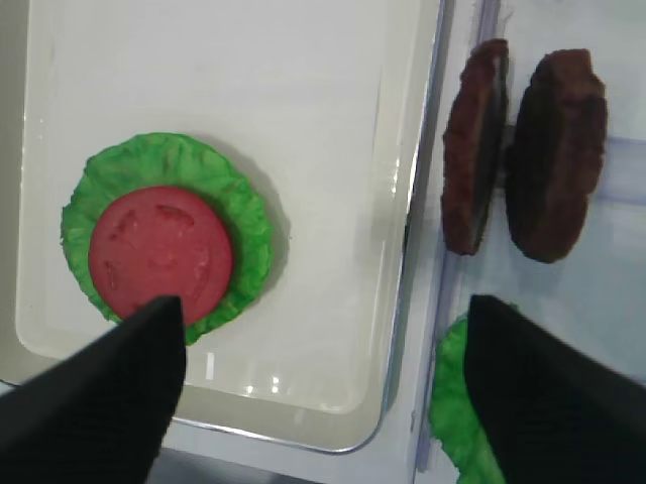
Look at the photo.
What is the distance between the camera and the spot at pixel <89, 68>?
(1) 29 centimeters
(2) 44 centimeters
(1) 29 centimeters
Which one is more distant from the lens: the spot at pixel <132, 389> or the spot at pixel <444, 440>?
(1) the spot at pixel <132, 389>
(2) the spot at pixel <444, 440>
(2) the spot at pixel <444, 440>
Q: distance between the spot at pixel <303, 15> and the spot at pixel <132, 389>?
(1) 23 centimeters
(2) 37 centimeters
(1) 23 centimeters
